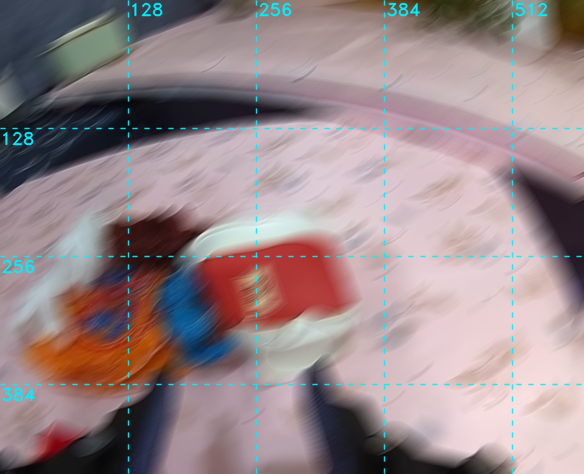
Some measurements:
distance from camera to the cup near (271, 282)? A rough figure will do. 18 cm.
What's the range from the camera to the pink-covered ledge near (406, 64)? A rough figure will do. 41 cm.
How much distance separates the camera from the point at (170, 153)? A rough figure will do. 36 cm.
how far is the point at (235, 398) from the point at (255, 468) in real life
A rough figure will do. 4 cm.
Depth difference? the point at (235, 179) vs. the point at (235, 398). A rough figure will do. 14 cm.
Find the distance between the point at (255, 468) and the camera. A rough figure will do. 14 cm.
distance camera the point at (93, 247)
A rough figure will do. 20 cm.
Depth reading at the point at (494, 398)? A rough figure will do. 15 cm.
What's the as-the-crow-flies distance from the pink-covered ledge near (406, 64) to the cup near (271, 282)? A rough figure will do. 38 cm.
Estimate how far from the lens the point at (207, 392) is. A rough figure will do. 17 cm.
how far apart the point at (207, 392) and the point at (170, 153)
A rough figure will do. 27 cm.
